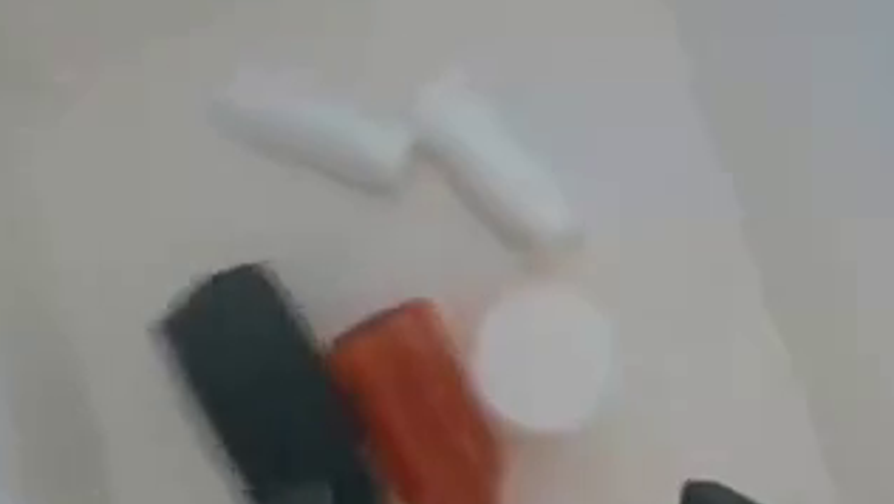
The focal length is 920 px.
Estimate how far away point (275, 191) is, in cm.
33.3
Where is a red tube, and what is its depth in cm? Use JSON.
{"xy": [425, 434], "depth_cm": 29.0}
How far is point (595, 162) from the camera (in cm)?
33.4
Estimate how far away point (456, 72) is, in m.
0.335
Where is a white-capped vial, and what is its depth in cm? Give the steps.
Location: (544, 358)
Endpoints: (541, 281), (541, 434)
Size in the image = 434 - 281 = 153 px
Real size ≈ 4.6 cm
Distance from the camera = focal length · real size / size in the image = 920 · 4.6 / 153 = 27.7 cm
